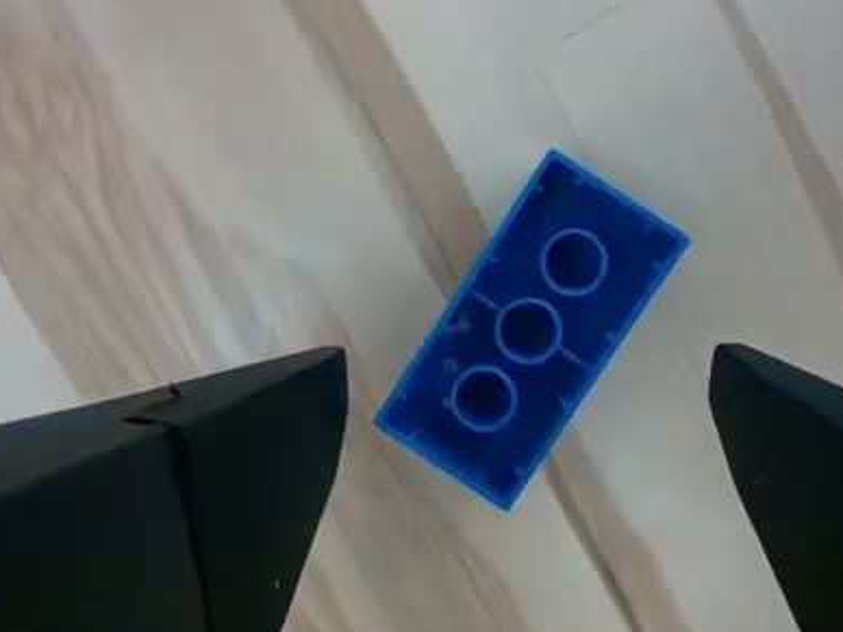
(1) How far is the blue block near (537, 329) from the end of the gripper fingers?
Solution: 28 millimetres
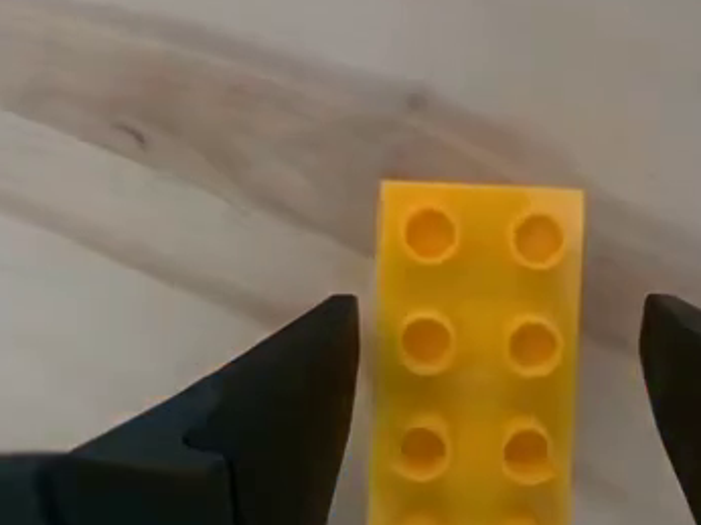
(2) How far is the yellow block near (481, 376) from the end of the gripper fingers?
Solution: 10 millimetres
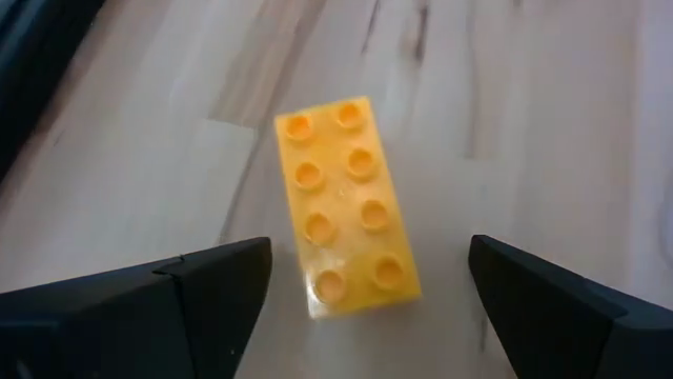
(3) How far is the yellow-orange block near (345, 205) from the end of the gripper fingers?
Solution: 21 millimetres
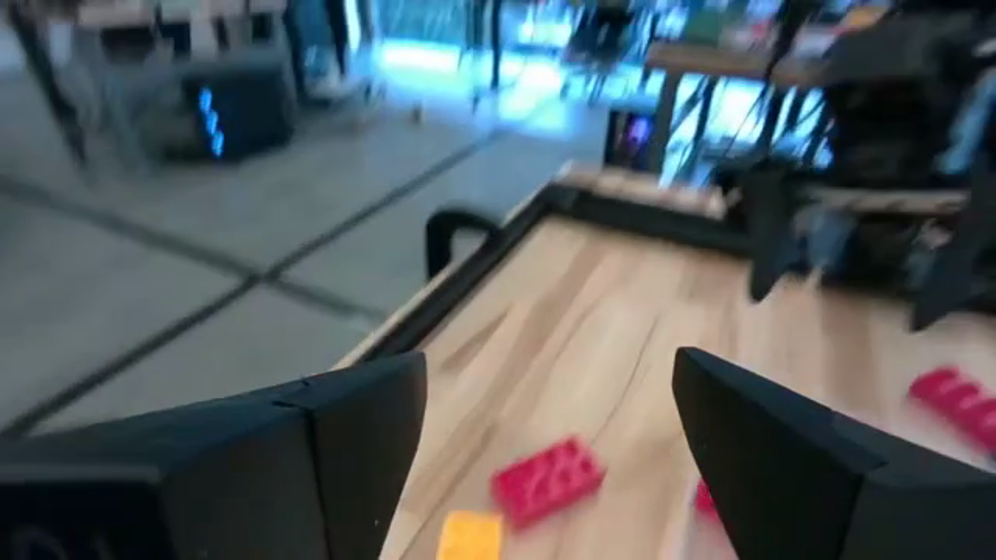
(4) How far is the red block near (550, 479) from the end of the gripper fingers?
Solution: 223 millimetres
